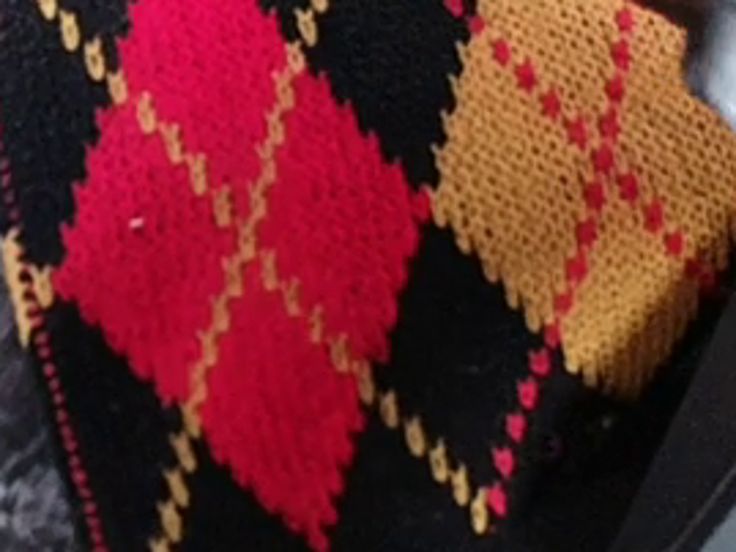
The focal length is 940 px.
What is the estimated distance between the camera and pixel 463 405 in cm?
9.1

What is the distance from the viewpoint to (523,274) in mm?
93

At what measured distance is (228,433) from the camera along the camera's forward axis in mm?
83

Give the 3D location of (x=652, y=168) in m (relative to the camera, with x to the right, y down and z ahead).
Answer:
(0.030, -0.012, 0.097)

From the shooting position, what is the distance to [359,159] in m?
0.088

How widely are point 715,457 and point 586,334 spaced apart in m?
0.018

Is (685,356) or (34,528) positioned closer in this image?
(34,528)

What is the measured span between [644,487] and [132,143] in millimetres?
60

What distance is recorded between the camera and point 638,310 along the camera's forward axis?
0.098 metres

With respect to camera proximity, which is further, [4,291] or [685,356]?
[685,356]

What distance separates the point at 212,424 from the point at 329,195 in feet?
0.077

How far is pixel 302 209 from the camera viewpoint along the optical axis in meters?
0.086

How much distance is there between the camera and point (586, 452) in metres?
0.096

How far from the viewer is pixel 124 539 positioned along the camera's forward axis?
0.079 meters

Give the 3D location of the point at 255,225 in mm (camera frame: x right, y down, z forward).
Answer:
(-10, -5, 84)

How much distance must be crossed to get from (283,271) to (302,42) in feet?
0.071

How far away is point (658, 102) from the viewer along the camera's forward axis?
9.7 cm

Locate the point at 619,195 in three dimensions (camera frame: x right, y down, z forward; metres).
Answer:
(0.026, -0.009, 0.096)

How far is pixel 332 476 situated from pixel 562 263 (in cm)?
3.2
